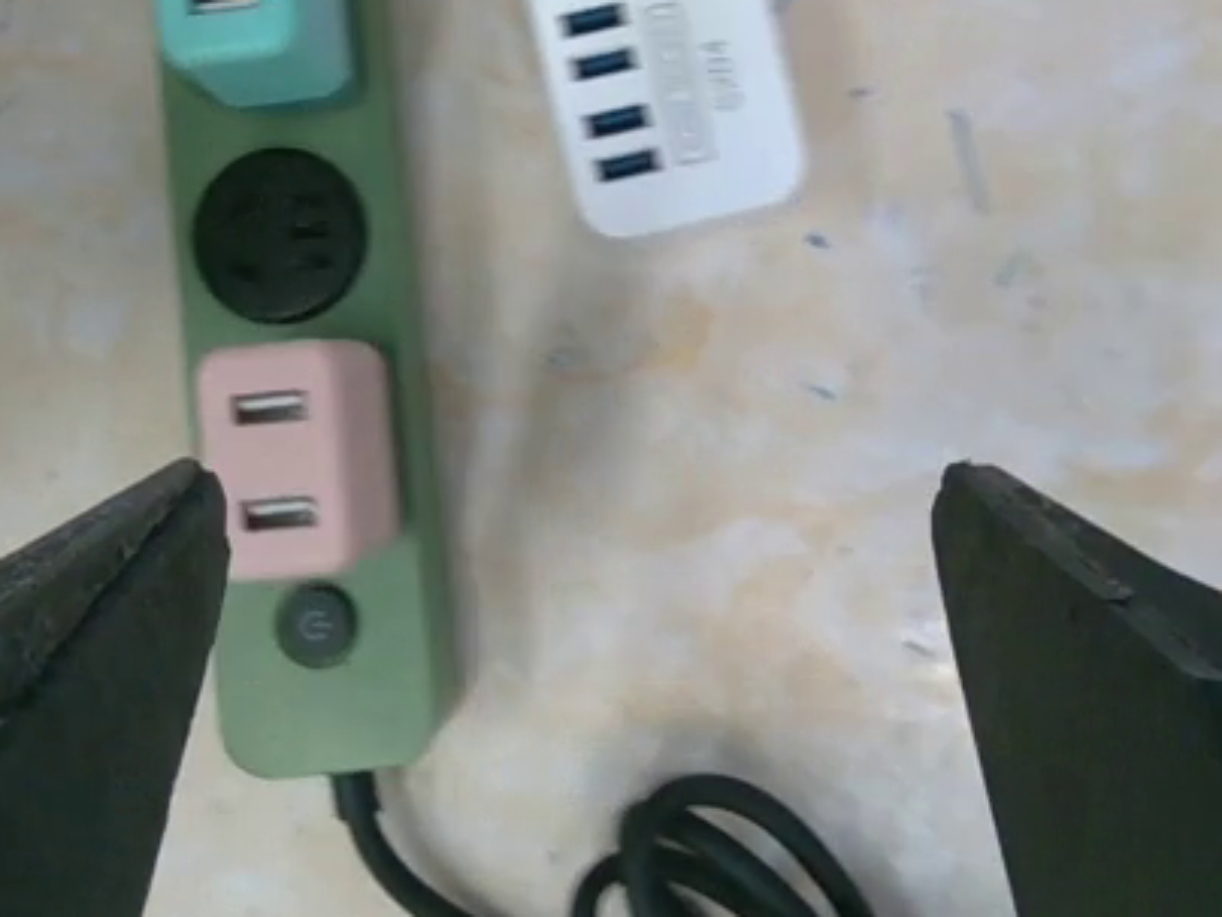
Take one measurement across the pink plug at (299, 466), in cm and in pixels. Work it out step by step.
Actual size ≈ 4.0 cm
Edges: (285, 344), (312, 575)
Size in the image = √((312 - 285)² + (575 - 344)²) = 233 px
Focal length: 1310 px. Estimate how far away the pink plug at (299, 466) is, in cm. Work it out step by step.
Distance from the camera = focal length × actual size / size in the image = 1310 × 4.0 / 233 = 22.5 cm
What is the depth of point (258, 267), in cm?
27.0
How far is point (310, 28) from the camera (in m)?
0.238
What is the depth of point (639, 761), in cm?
29.3
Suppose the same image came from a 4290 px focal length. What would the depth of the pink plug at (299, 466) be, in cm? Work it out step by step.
Distance from the camera = focal length × actual size / size in the image = 4290 × 4.0 / 233 = 73.6 cm
